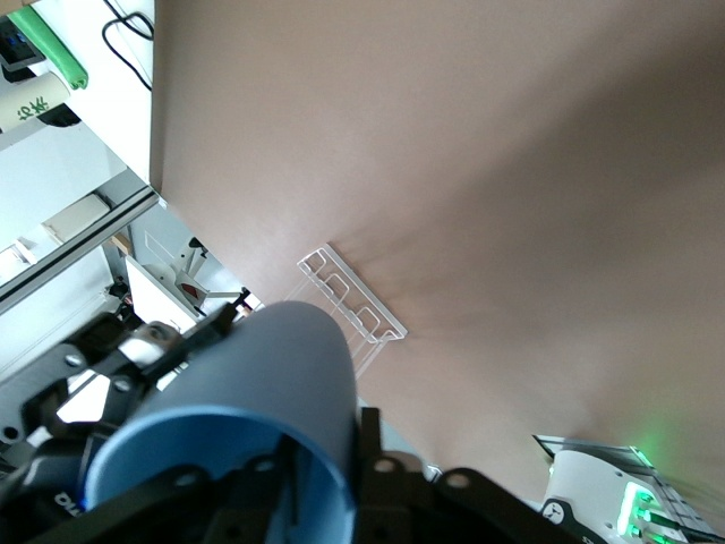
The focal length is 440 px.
1. Which is closer to the camera if you compare point x=397, y=149 and point x=420, y=517?
(A) point x=397, y=149 (B) point x=420, y=517
(B)
2. How far is point x=688, y=442 from point x=475, y=37?
(A) 0.568 m (B) 0.304 m
(A)
3. how far is it point x=653, y=499 to point x=397, y=149
(A) 1.161 m (B) 0.658 m (C) 2.049 m
(B)
4. does point x=551, y=239 sit closer to the lens than point x=688, y=442 does
(A) Yes (B) No
(A)
5. Going by depth from the camera, is point x=393, y=41 the nearer one relative to point x=653, y=499?
(A) No (B) Yes
(B)
6. What's the camera depth reading for point x=475, y=37?
(A) 0.379 m (B) 0.575 m (C) 0.873 m (D) 0.249 m
(A)
